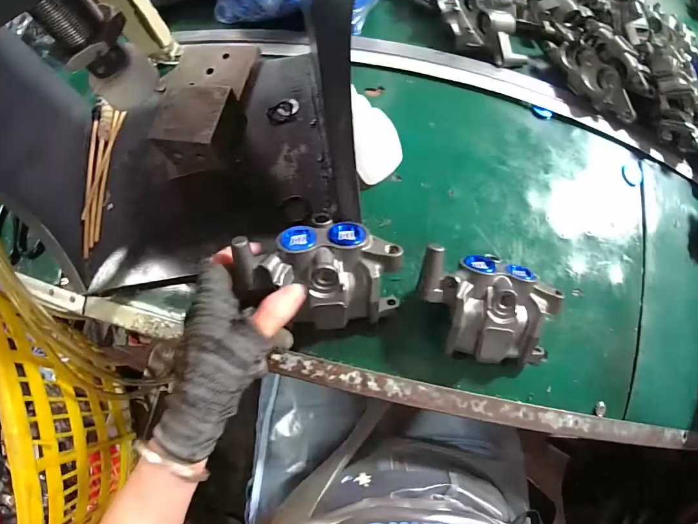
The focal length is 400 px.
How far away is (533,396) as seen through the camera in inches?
11.42

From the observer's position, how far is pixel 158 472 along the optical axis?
0.212 meters

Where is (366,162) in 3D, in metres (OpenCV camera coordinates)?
(0.015, -0.078, 0.306)

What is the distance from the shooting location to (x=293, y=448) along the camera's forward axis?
0.418m

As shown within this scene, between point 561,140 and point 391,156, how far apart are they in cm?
18.3

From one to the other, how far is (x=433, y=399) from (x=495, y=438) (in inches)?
9.30

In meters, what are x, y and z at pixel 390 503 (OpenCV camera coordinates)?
(0.041, 0.196, 0.284)

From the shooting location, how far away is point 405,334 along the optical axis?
0.302 m

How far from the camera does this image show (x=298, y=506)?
1.069 ft

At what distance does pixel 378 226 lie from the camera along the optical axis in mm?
322

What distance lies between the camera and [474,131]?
1.110ft

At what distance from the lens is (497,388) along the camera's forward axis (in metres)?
0.294

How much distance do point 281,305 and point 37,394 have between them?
0.279 meters

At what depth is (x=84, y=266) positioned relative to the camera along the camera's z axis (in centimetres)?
29.3

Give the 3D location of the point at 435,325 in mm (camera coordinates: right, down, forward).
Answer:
(68, 48, 302)

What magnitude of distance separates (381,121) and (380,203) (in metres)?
0.069
